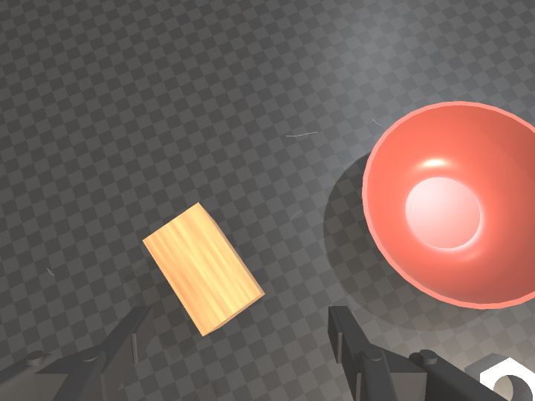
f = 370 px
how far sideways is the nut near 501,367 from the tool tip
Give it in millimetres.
157 mm right
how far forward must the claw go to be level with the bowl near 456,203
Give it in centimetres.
Approx. 14.5 cm
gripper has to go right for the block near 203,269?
No
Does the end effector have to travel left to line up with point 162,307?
Yes
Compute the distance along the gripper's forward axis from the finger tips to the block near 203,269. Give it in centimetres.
Approx. 7.9 cm
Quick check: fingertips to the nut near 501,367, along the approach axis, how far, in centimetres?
Approx. 8.2 cm
